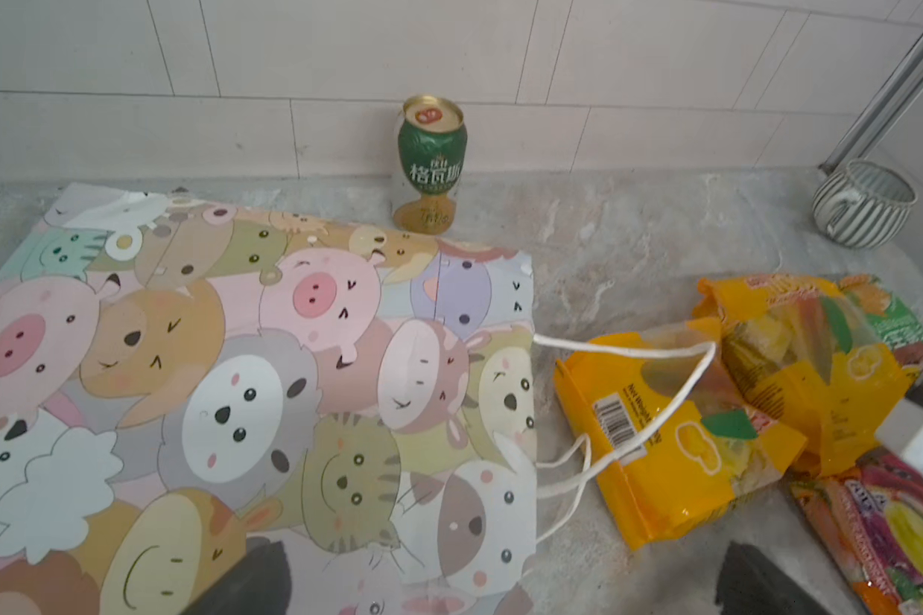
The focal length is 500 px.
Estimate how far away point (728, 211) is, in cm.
63.9
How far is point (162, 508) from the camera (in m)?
0.198
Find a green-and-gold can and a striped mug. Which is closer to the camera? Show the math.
Green-and-gold can: at (431, 161), depth ≈ 43.3 cm
Striped mug: at (863, 202), depth ≈ 58.9 cm
Comparison: 43.3 < 58.9
Closer to the camera: green-and-gold can
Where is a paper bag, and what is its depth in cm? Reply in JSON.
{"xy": [198, 386], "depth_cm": 22.2}
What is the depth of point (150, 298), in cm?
24.2
